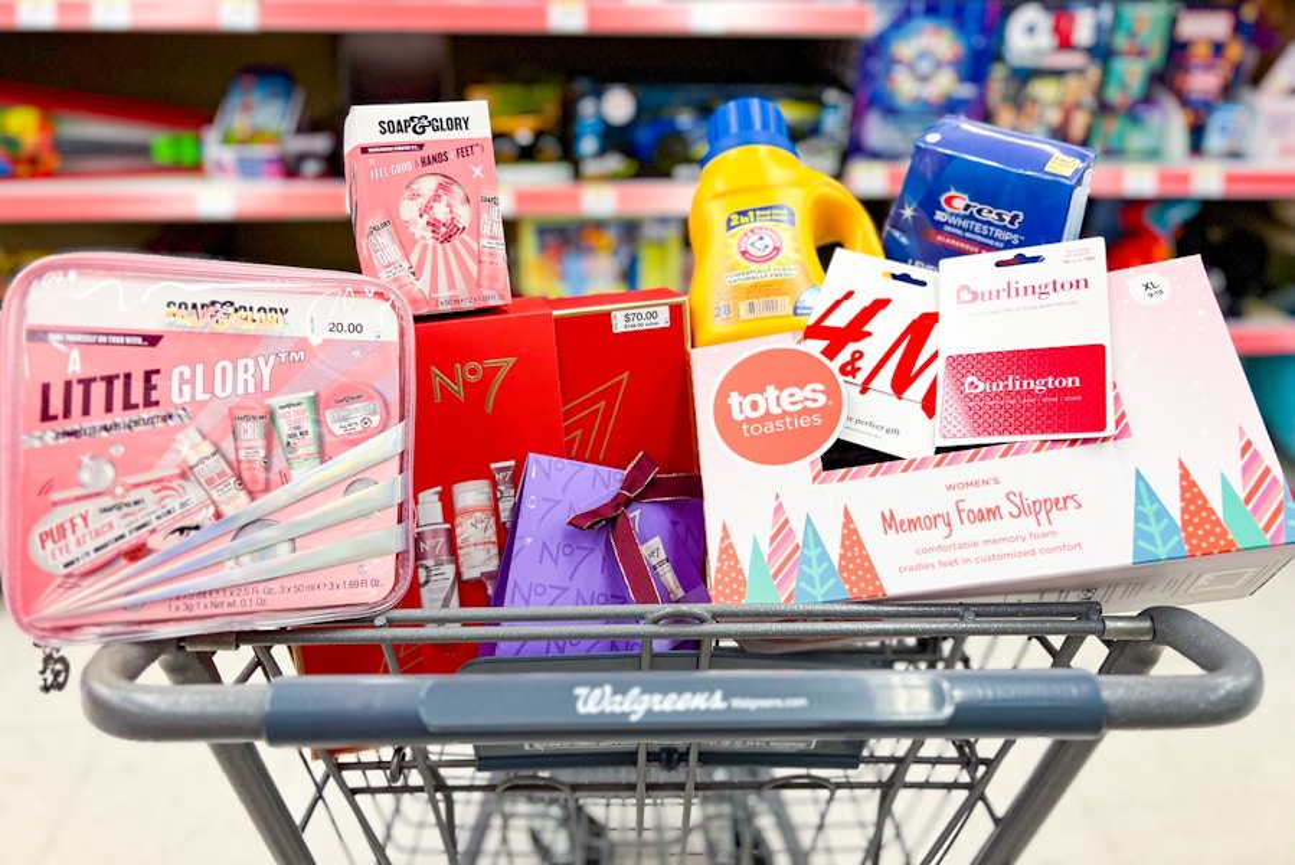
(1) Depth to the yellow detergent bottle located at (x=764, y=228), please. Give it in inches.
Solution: 35.1in
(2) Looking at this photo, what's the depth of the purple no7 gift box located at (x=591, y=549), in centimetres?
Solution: 82.7cm
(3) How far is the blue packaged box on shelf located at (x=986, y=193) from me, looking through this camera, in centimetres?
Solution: 83.9cm
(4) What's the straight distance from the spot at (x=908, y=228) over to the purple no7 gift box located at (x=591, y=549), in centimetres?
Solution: 29.1cm
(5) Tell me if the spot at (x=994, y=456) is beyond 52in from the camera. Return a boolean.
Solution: false
